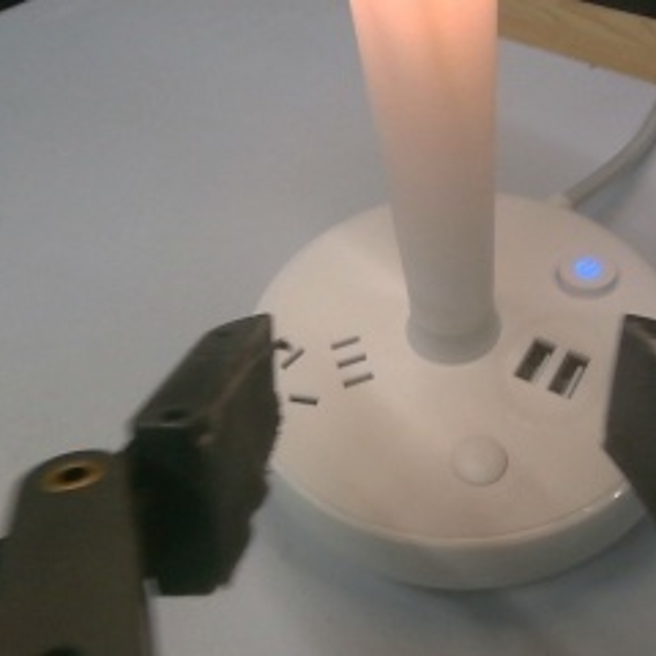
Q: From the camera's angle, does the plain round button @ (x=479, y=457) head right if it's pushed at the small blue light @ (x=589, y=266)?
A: Yes.
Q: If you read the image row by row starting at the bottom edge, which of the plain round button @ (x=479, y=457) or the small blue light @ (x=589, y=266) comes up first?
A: The plain round button.
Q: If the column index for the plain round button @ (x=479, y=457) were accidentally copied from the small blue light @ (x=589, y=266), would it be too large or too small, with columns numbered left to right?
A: Too large.
